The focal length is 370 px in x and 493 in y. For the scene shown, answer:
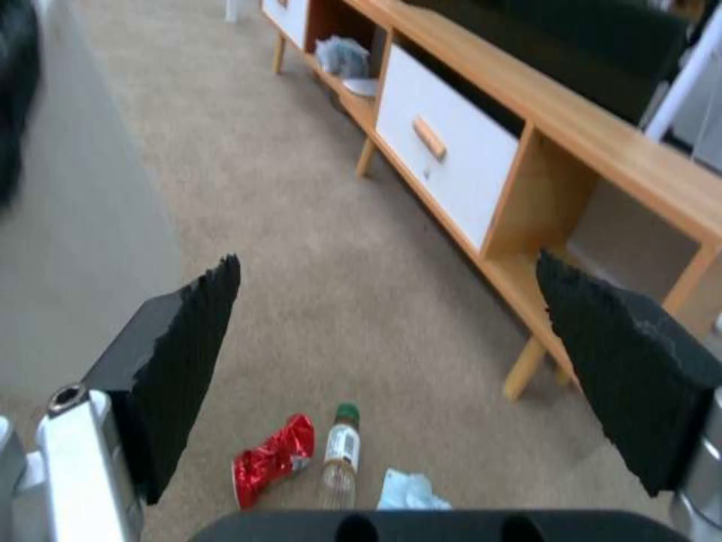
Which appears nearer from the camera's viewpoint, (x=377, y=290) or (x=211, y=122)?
(x=377, y=290)

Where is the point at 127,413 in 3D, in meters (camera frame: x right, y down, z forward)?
(-0.043, 0.020, 0.068)

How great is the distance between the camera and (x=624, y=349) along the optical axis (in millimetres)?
86

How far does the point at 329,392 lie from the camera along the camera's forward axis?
2.198 ft

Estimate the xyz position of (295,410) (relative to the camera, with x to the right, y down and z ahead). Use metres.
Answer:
(-0.112, 0.177, 0.631)

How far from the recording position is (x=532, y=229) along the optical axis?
2.585 ft

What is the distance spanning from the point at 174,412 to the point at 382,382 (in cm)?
65.4

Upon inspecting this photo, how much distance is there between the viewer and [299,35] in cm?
140.7

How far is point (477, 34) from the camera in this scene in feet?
3.742

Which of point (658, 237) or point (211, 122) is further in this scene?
point (211, 122)

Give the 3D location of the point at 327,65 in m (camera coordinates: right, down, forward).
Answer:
(-0.115, -0.544, 1.289)

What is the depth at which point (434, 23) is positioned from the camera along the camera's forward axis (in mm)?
1082

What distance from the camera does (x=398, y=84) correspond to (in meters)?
0.981

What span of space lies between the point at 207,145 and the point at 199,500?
85.7cm

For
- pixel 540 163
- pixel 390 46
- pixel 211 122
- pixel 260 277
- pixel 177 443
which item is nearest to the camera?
pixel 177 443

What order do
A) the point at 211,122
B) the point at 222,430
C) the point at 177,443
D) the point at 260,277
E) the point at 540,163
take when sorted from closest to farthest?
the point at 177,443
the point at 222,430
the point at 540,163
the point at 260,277
the point at 211,122

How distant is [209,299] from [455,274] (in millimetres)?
969

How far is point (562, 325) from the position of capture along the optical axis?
109 millimetres

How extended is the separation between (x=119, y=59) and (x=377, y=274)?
1.215m

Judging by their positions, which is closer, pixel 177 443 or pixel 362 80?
pixel 177 443

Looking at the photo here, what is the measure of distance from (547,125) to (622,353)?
623mm

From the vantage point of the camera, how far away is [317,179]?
116.7 centimetres

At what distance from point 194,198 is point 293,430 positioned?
60.7 cm
